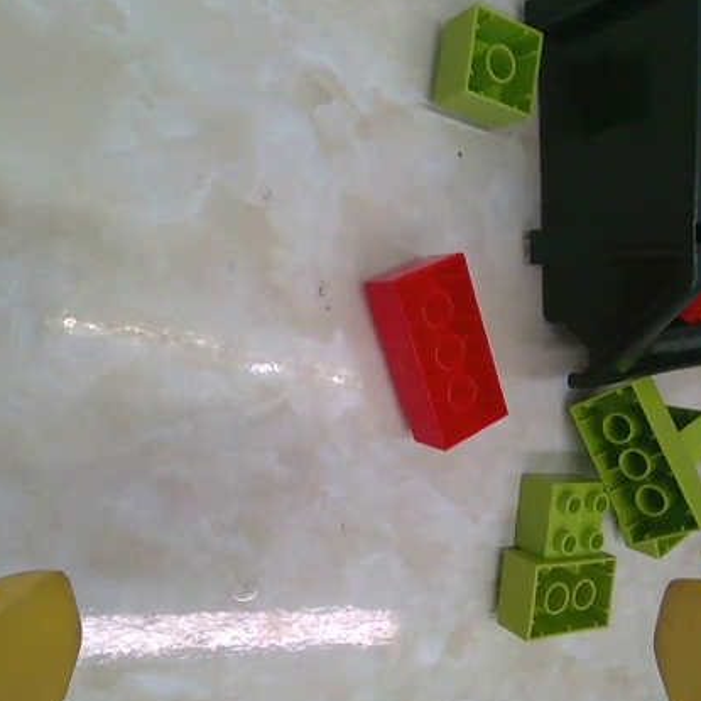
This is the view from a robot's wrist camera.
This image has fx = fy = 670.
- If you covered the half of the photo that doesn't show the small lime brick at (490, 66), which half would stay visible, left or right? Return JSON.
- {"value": "right"}
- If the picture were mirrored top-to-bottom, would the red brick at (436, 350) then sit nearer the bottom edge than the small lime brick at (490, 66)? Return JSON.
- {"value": "no"}
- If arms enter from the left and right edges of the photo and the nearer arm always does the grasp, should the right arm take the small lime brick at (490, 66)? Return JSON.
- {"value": "yes"}
